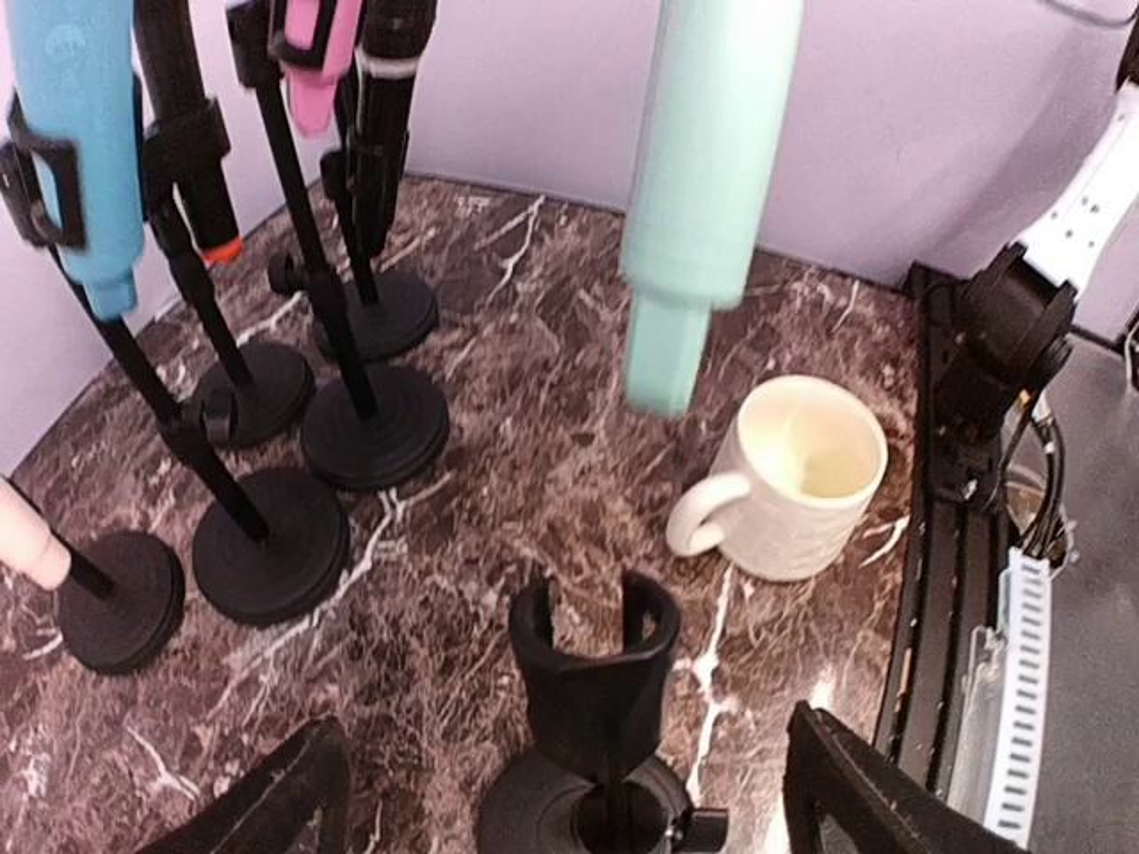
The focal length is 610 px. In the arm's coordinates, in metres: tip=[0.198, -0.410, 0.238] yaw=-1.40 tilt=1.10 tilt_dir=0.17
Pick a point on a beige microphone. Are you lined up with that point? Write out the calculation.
Beige microphone: at (32, 550)
Going straight down, the gripper lands at: (567, 814)
Error right in the picture ≈ -0.255 m
Error up in the picture ≈ 0.075 m
Picture right, in the arm's axes = (cos(yaw), sin(yaw)) = (cos(-1.40), sin(-1.40)) = (0.170, -0.985)
Picture up, in the arm's axes = (-sin(yaw), cos(yaw)) = (0.985, 0.170)
Move = error right × picture right + error up × picture up = -0.255 × (0.170, -0.985) + 0.075 × (0.985, 0.170) = (0.031, 0.264) m
Target = tip + move = (0.198, -0.410) + (0.031, 0.264) = (0.229, -0.146) m
Distance to move = √(0.031² + 0.264²) = 0.266 m
Lined up (within 0.02 m)? 0.266 ≥ 0.02, so no
